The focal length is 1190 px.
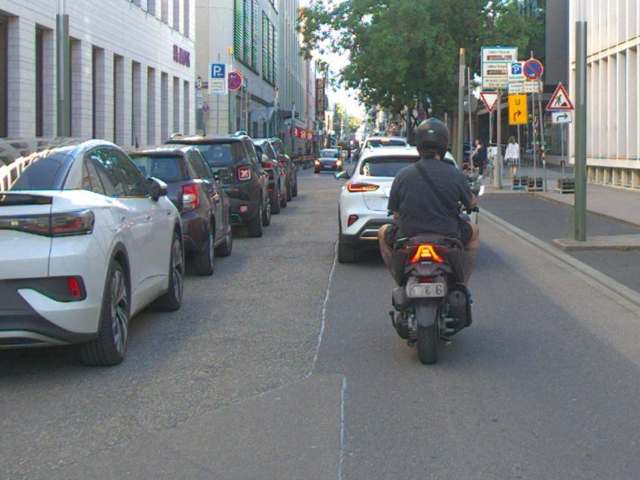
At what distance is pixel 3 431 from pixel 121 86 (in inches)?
1001

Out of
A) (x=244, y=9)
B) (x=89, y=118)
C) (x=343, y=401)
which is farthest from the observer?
(x=244, y=9)

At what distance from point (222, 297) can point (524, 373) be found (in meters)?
4.72

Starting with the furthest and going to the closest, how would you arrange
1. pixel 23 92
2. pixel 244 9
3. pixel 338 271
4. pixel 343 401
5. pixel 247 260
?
pixel 244 9 → pixel 23 92 → pixel 247 260 → pixel 338 271 → pixel 343 401

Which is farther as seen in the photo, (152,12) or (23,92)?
(152,12)

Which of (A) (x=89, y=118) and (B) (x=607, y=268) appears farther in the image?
(A) (x=89, y=118)

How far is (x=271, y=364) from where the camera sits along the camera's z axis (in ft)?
28.2

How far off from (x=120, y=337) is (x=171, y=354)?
1.43ft

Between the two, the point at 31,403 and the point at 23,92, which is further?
the point at 23,92

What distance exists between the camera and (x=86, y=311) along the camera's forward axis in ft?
26.6

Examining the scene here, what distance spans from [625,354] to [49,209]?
14.2 ft

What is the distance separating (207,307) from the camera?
11705 millimetres

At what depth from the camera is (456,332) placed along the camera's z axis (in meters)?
8.51

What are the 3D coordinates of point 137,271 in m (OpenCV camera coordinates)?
(-1.40, 0.22, 9.40)

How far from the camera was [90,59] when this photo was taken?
27.4 meters

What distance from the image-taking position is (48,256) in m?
7.97

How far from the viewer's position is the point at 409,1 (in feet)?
178

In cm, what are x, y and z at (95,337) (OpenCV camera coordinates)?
(-151, 62, 832)

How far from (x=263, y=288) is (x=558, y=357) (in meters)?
4.87

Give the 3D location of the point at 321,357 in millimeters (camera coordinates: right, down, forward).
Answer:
(20, 830, 8897)

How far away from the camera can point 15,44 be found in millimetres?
21982

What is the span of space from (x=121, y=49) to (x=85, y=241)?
926 inches

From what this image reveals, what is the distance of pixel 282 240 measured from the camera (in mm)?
18882
